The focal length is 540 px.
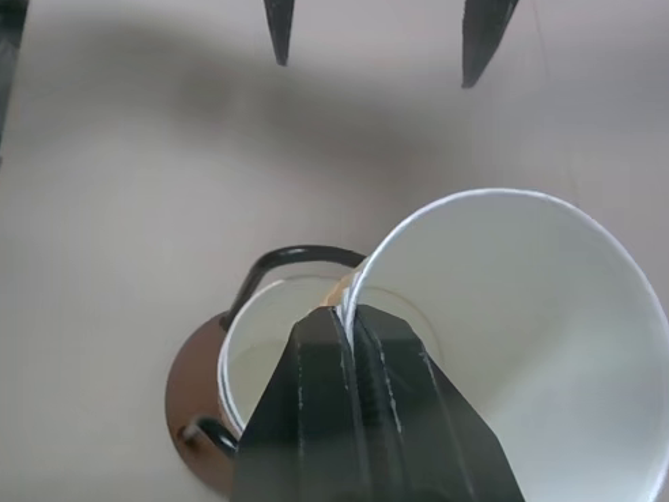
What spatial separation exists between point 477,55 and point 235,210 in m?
0.18

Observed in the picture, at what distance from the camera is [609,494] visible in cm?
9.8

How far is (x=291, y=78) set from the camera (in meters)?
0.38

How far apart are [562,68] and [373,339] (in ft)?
1.53

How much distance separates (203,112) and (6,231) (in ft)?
0.46

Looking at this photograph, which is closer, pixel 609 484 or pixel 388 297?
pixel 609 484

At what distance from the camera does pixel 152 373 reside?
0.28 meters

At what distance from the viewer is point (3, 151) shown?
0.30 m

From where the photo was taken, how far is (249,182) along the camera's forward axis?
0.34 meters

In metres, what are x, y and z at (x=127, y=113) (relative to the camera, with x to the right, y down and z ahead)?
(-0.132, -0.087, 0.335)

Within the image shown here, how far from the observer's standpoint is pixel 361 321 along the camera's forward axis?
8.4 cm

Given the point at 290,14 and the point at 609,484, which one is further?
the point at 290,14

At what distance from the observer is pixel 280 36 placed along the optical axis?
0.19 meters

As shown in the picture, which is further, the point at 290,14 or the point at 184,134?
the point at 184,134

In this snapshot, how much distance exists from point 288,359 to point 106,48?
342 mm

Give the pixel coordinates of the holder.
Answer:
(196, 391)

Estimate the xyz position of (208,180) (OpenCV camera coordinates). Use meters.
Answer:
(-0.079, -0.044, 0.334)

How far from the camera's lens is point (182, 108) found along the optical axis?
34.7 cm
